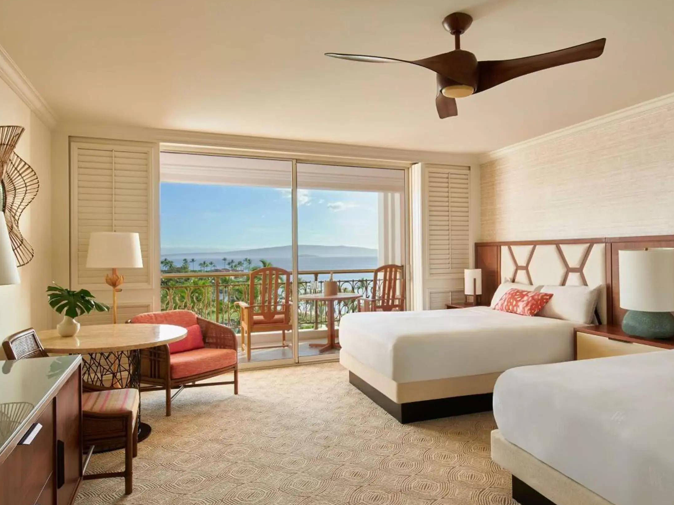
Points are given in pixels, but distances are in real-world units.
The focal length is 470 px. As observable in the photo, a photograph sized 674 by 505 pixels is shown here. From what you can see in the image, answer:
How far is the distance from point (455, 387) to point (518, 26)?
7.90 feet

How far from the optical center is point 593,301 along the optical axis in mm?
3953

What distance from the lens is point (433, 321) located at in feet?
12.9

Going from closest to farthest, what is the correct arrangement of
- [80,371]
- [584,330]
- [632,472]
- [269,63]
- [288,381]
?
[632,472], [80,371], [269,63], [584,330], [288,381]

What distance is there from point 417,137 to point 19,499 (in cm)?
437

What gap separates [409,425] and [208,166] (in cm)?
503

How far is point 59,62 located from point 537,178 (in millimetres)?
4332

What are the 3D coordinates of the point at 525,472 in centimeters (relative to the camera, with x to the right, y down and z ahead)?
(85, 100, 202)

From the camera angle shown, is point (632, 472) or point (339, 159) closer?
point (632, 472)

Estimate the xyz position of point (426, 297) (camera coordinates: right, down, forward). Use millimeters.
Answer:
(1123, 565, 5693)

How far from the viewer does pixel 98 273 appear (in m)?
4.60

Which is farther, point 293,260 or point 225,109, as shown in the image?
point 293,260

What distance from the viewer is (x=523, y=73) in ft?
7.80

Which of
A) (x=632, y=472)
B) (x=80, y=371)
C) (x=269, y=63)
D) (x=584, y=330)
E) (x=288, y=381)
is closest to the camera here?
(x=632, y=472)

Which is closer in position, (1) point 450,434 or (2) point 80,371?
(2) point 80,371

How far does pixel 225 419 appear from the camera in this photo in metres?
3.64

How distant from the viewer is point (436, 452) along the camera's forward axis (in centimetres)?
285

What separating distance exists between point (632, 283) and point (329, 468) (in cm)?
248

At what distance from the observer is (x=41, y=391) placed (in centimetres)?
178

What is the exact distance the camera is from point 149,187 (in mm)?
4755

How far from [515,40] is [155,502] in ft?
10.4

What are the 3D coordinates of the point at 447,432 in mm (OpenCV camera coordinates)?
(779, 1261, 3181)

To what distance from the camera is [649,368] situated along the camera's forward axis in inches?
86.2
